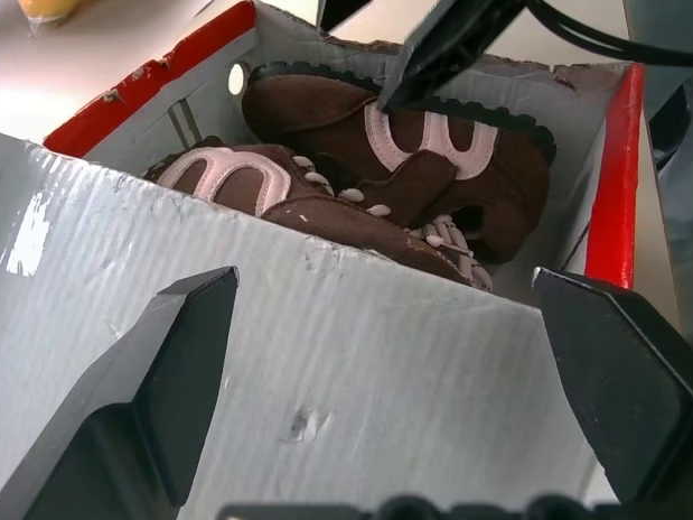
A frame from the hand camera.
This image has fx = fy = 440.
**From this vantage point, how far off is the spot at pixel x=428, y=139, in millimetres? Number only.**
198

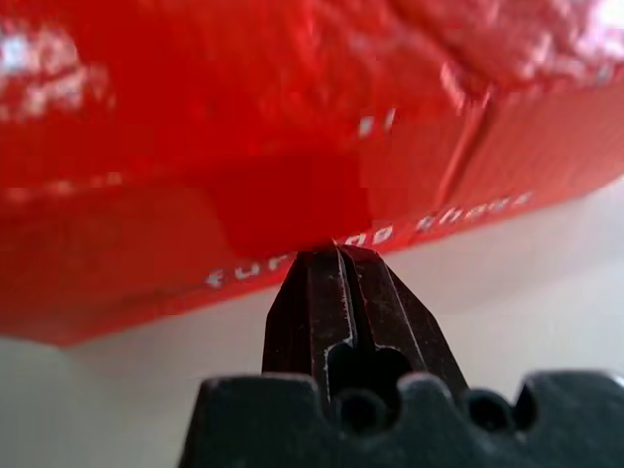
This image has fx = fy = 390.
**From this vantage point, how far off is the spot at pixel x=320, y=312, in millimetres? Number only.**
67

